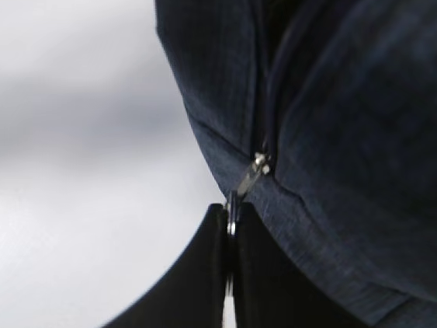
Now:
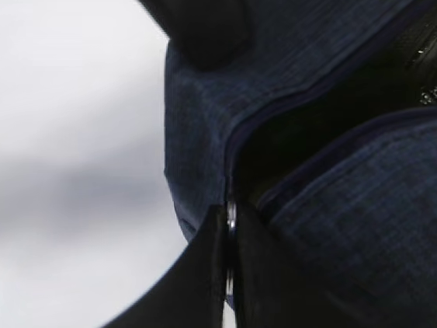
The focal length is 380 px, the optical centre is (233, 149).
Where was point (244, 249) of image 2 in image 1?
on the gripper
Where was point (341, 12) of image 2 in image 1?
out of view
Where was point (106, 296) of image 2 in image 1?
[105, 235]
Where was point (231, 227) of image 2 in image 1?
on the gripper
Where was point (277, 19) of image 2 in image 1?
out of view
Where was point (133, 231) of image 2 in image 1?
[137, 162]
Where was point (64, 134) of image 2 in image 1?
[61, 50]
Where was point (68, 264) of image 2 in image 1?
[62, 198]
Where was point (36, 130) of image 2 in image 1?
[30, 47]
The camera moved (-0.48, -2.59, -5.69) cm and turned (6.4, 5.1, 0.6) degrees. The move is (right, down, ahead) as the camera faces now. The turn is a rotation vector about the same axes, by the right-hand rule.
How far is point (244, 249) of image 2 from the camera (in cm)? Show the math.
Same point in image 1: it moves with the camera, so can't triangulate
Estimated depth ≈ 9.0 cm
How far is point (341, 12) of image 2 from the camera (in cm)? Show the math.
Same point in image 1: out of view, so can't triangulate
Estimated depth ≈ 15.6 cm
